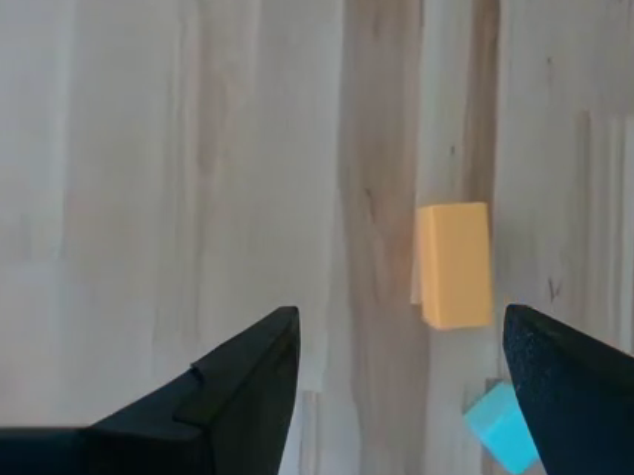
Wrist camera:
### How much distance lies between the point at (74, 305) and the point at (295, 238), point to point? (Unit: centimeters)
11.2 centimeters

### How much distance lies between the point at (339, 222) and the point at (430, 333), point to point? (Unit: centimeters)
7.7 centimeters

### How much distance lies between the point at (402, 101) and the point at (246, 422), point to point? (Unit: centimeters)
21.6 centimeters

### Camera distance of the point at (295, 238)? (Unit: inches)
9.9 inches

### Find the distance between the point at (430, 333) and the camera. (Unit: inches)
9.9 inches

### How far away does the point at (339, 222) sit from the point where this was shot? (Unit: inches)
9.9 inches

